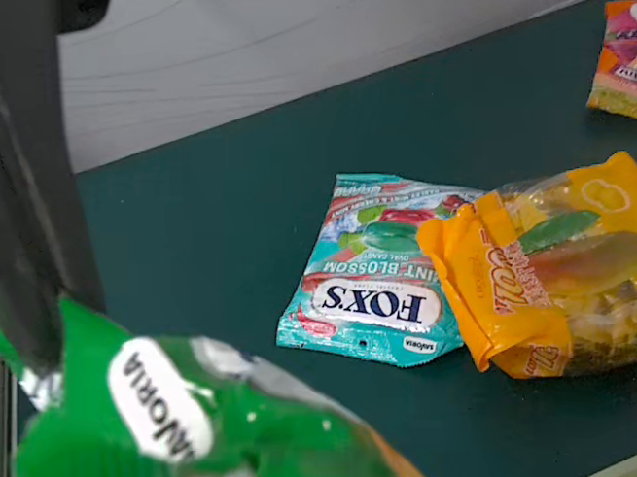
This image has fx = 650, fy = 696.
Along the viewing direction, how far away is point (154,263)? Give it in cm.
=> 58.8 cm
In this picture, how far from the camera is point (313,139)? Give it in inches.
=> 26.6 in
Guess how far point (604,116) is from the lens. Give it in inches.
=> 25.3 in
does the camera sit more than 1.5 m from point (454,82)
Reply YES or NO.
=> NO
